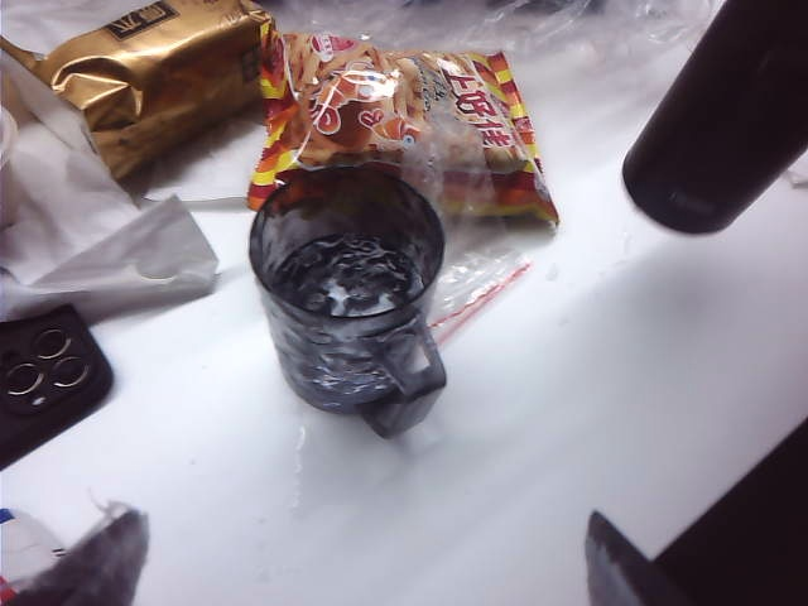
Operator: For alignment with the cup at <346, 240>, would you move the gripper left or right?
Robot: Left
Operator: Along the tool's pointing axis, how far past the tip is the cup at <346, 240>? A rough figure will do.
Robot: 7 inches
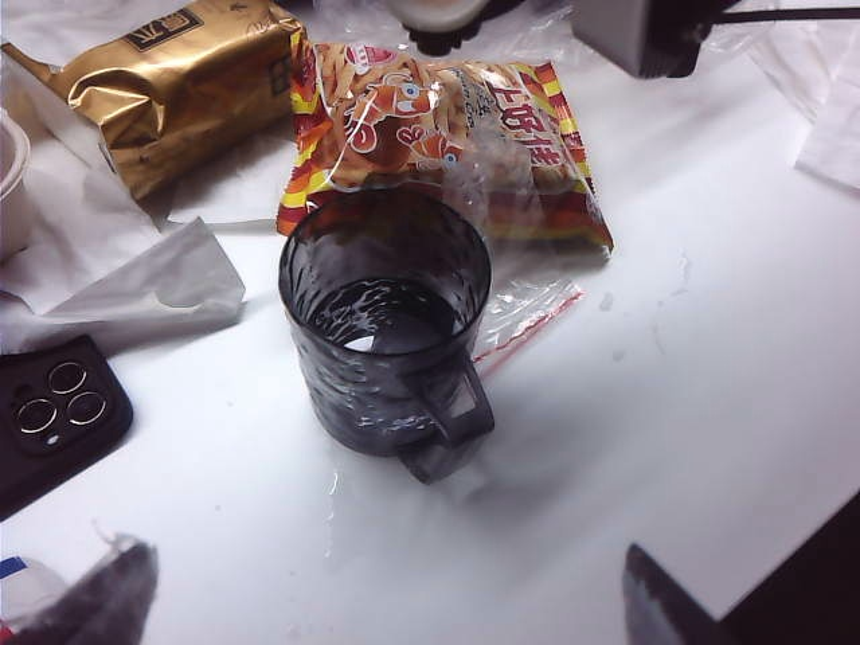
Operator: Along the tool's pointing axis, how far past the tip is the cup at <383, 282>? A rough figure will do.
Robot: 7 inches
